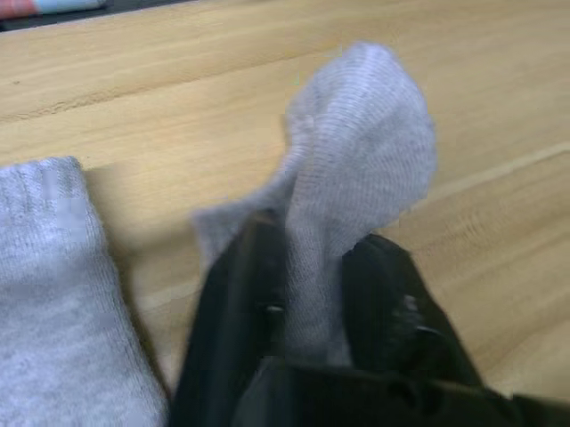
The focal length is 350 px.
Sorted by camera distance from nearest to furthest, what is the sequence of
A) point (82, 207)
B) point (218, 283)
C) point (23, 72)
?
point (218, 283) < point (82, 207) < point (23, 72)

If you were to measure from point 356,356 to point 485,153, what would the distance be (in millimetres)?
116

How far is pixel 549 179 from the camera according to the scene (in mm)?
143

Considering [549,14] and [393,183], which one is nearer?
[393,183]

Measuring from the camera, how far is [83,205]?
11.2 centimetres

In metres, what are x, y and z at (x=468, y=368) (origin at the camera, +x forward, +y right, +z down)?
(0.062, 0.033, 0.028)

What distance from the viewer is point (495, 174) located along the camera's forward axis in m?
0.144

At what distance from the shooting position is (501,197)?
0.459ft

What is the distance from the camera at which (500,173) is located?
0.473 ft

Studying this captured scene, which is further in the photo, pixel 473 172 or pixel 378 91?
pixel 473 172

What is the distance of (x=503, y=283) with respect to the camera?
12.6 centimetres

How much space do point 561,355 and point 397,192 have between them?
85mm

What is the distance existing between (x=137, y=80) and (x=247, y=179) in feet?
0.242

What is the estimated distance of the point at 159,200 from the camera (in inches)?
5.19

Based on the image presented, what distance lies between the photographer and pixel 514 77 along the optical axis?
0.166m

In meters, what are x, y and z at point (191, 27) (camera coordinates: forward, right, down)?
(0.175, -0.046, -0.093)

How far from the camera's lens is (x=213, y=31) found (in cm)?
17.4

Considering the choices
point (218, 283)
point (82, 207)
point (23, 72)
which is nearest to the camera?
point (218, 283)

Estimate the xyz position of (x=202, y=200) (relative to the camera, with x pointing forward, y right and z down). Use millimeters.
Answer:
(132, -30, -4)

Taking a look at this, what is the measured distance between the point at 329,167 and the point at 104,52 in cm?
14.1

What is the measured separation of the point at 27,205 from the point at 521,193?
17.8 centimetres

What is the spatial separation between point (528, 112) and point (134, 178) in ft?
0.569

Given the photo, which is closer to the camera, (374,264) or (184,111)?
(374,264)
